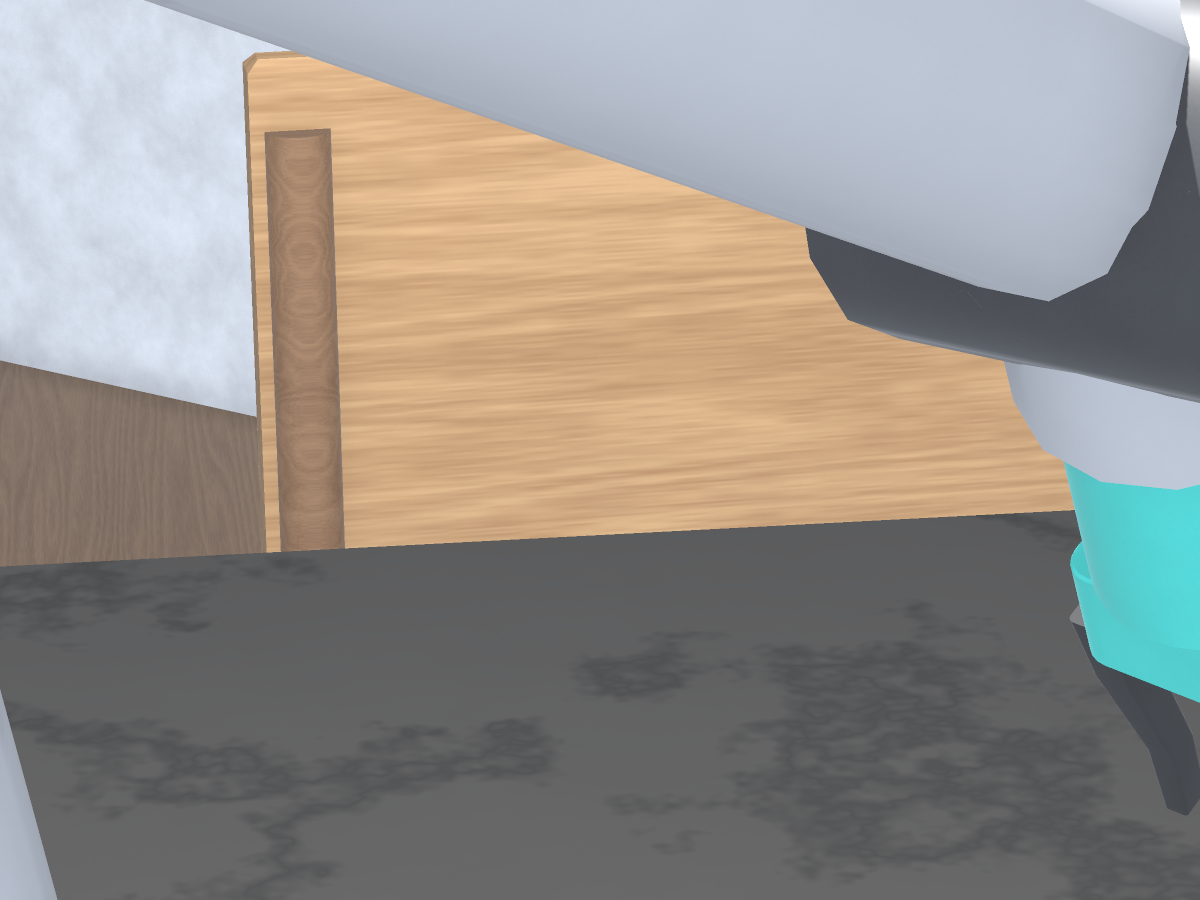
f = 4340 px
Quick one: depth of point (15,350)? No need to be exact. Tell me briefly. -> About 4.2 metres from the camera.
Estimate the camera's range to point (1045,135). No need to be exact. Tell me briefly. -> 0.9 metres from the camera.
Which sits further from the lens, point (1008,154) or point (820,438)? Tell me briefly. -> Point (820,438), I'd say.
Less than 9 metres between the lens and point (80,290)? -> yes
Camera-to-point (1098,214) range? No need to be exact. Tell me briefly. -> Around 0.9 metres.
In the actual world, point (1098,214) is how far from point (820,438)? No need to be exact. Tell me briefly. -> 1.0 metres or so.
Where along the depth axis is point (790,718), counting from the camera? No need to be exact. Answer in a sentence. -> The depth is 1.5 metres.
